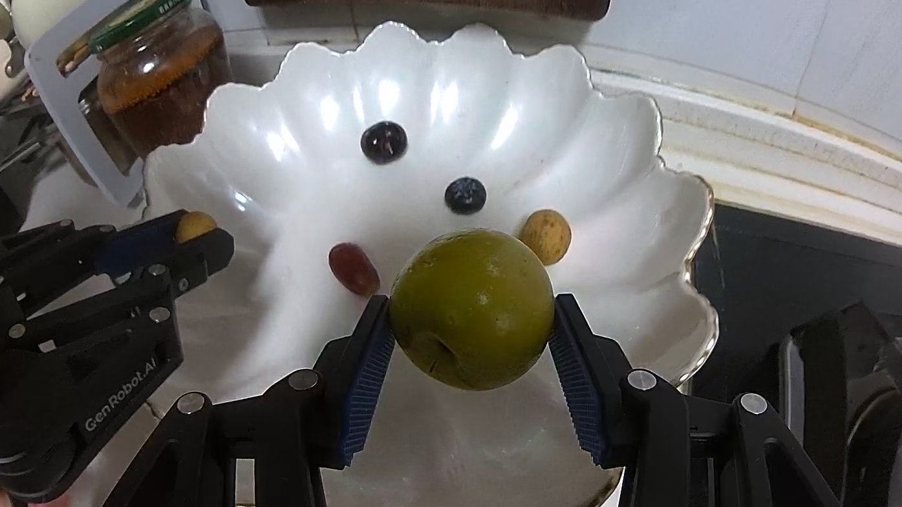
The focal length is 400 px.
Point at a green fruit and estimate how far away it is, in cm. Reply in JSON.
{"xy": [474, 308], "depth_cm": 9.7}
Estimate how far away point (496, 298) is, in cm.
9.8
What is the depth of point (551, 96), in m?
0.233
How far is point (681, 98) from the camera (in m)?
0.238
